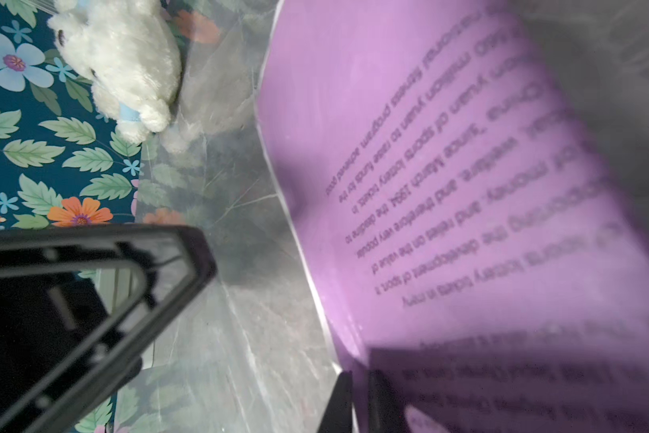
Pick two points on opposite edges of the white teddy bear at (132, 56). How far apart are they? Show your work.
Physical size ≈ 11.4 cm
Endpoints: (83, 77), (175, 39)
Apparent size = √((175 - 83)² + (77 - 39)²) = 100 px
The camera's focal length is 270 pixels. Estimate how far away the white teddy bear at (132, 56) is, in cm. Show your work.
Depth = focal length × physical size / apparent size = 270 × 11.4 / 100 = 30.8 cm
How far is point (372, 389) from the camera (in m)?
0.08
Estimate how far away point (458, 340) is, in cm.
7.3
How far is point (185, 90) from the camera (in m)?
0.33
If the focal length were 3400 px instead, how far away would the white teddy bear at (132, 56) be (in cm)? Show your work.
Depth = focal length × physical size / apparent size = 3400 × 11.4 / 100 = 387.6 cm
